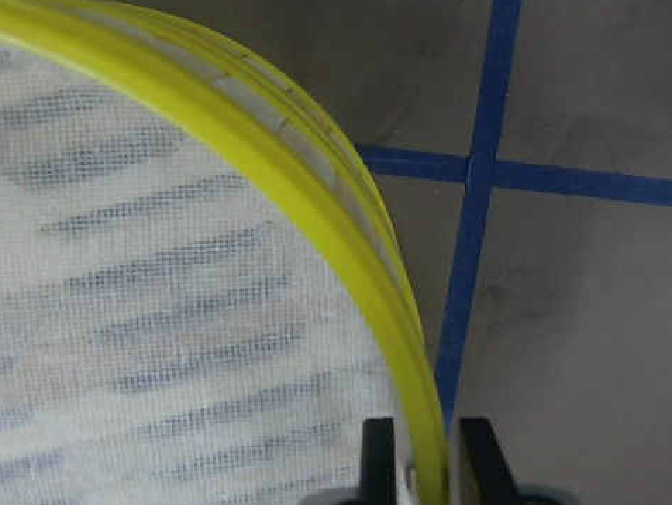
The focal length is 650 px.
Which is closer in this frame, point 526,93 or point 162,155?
point 162,155

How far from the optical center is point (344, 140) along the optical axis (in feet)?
0.739

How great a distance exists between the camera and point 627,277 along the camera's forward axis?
247 millimetres

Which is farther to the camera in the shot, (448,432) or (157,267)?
(448,432)

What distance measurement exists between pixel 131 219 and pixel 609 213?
6.82 inches

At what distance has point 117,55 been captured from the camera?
115 millimetres

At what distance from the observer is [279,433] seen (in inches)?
6.66

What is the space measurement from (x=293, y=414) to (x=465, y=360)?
11.2cm

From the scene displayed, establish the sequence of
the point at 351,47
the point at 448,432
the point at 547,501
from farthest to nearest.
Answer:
the point at 448,432 > the point at 351,47 > the point at 547,501

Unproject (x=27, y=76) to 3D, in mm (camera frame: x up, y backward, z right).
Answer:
(38, -143, -66)

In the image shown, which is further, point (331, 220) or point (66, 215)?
point (66, 215)

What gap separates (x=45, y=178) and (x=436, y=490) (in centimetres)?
11.1

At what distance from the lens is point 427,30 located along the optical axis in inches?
8.75

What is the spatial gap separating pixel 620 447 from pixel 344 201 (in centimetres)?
20.6

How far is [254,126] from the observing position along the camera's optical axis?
11.9cm

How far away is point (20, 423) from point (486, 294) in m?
0.161

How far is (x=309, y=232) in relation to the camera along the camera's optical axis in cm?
12.1

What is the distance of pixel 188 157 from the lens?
0.482ft

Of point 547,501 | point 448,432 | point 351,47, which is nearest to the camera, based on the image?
point 547,501

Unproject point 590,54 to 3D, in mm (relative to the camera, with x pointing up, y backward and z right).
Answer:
(70, -222, 90)

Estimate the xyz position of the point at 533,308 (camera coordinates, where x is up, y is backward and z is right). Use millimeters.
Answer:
(-22, -252, 77)

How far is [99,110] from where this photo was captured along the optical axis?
0.145m
